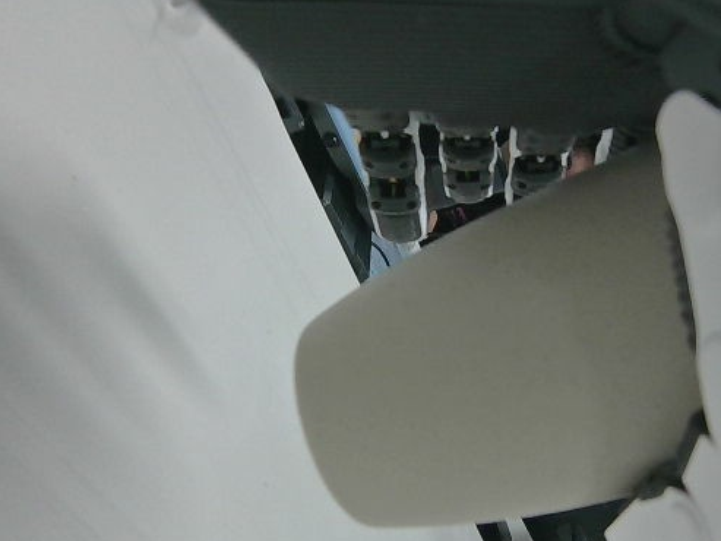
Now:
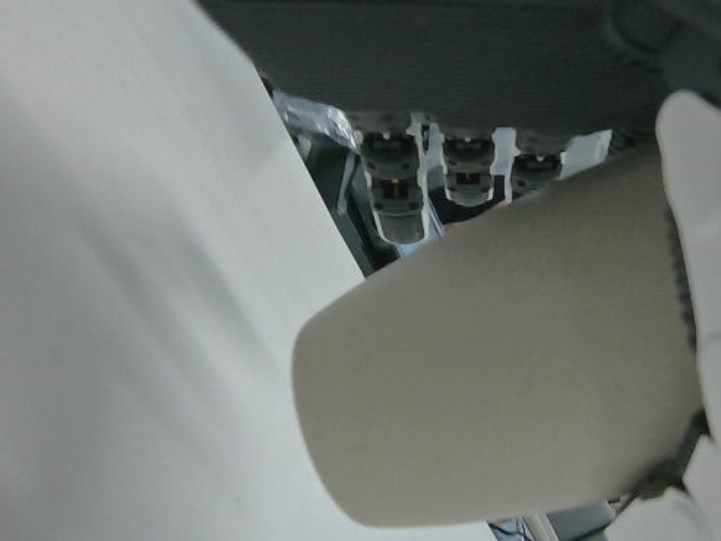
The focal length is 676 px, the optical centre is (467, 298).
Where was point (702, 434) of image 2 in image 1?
on the gripper
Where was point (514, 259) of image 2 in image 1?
moved
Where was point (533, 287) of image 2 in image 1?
moved
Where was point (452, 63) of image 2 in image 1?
on the gripper
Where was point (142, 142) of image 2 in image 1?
out of view
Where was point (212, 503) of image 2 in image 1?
[69, 209]
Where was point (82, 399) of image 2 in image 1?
out of view
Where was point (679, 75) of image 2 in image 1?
on the gripper
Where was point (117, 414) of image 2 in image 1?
out of view
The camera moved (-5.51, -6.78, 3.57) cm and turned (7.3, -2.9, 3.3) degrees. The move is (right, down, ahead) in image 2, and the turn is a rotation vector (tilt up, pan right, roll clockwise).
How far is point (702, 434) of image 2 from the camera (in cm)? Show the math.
In image 1: it moves with the camera, so can't triangulate
Depth by eye ≈ 9.2 cm
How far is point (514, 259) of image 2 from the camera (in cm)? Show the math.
In image 1: it moved, so can't triangulate
Depth by eye ≈ 11.6 cm
